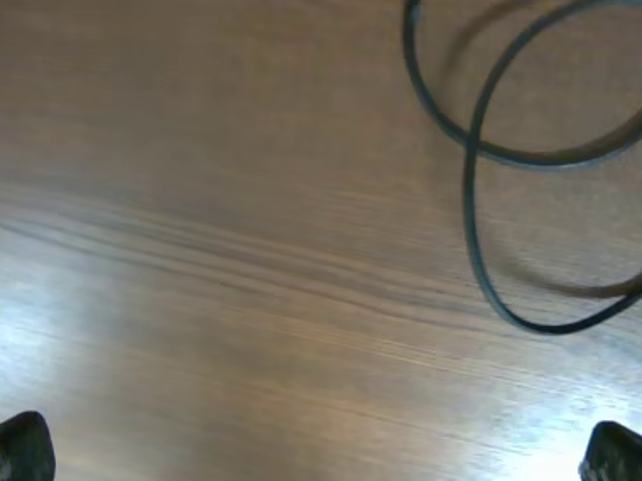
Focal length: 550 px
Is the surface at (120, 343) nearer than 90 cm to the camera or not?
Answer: Yes.
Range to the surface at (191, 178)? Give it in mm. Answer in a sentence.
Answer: The range from the camera to the surface at (191, 178) is 338 mm.
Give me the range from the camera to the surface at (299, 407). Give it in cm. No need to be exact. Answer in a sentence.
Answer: Along the camera's viewing axis, the surface at (299, 407) is 36 cm out.
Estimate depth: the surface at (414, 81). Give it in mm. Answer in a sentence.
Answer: The z-distance from the camera to the surface at (414, 81) is 295 mm.
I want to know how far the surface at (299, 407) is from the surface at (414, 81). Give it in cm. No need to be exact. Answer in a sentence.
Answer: The estimated distance from the surface at (414, 81) to the surface at (299, 407) is 22 cm.
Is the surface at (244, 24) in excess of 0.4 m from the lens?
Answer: No.
